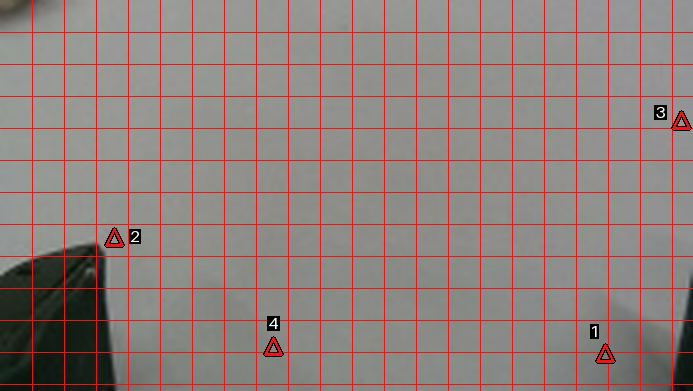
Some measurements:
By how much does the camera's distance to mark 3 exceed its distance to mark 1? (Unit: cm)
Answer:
3.6
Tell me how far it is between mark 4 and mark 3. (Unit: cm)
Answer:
8.6
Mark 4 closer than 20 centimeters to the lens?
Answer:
Yes
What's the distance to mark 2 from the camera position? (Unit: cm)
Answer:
10.2
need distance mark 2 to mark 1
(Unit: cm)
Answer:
7.1
